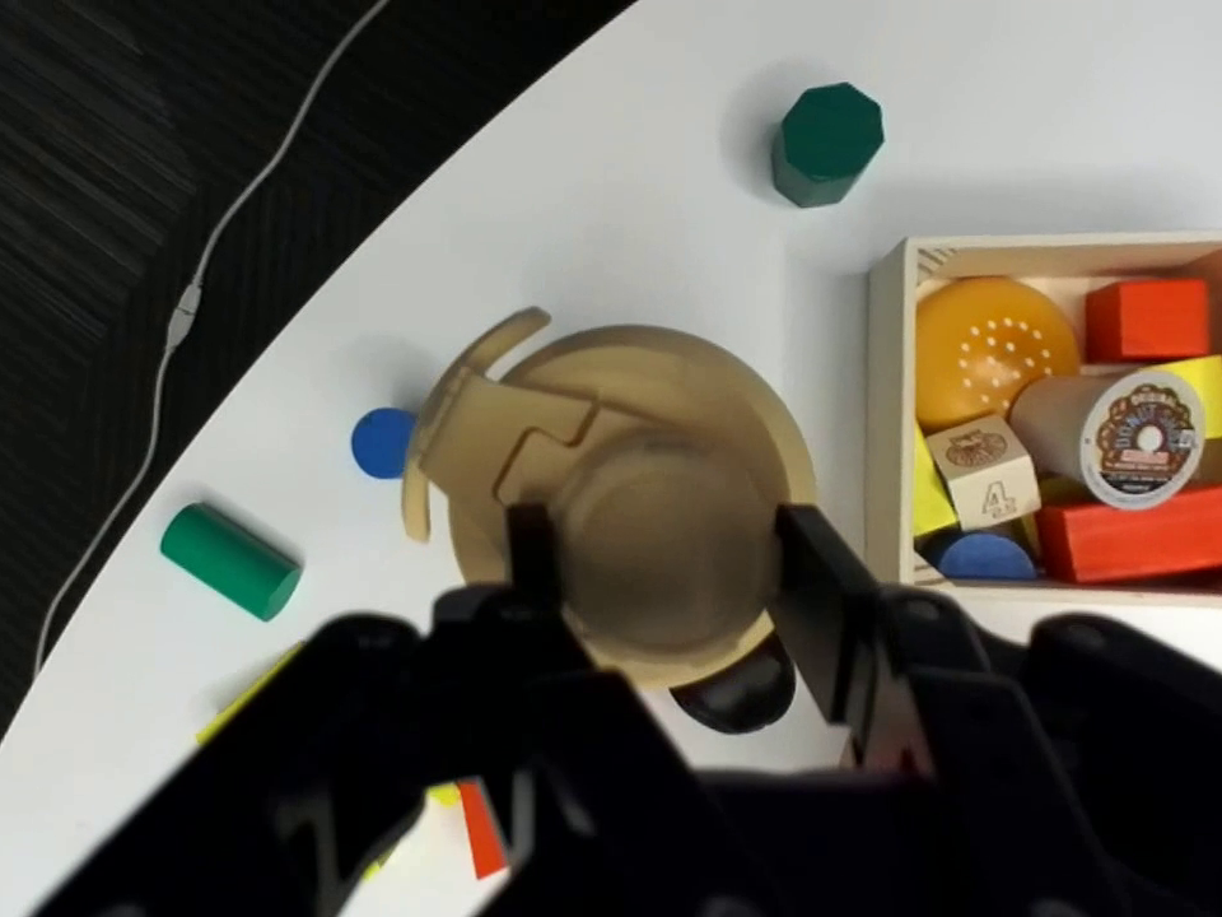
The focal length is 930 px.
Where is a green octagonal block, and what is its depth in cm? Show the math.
Location: (829, 142)
Endpoints: (784, 116), (862, 172)
Size in pixels = √((862 - 784)² + (172 - 116)²) = 96 px
True size ≈ 3.7 cm
Depth = focal length × true size / size in pixels = 930 × 3.7 / 96 = 35.8 cm
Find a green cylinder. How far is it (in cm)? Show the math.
Location: (229, 562)
Endpoints: (171, 519), (291, 596)
Size in pixels = √((291 - 171)² + (596 - 519)²) = 143 px
True size ≈ 6.4 cm
Depth = focal length × true size / size in pixels = 930 × 6.4 / 143 = 41.6 cm
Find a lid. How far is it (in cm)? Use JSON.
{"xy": [666, 536], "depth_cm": 15.9}
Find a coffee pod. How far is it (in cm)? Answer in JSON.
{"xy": [1143, 440], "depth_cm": 32.6}
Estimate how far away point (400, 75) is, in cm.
107.5
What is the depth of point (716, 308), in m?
0.405
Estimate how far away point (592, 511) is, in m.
0.159
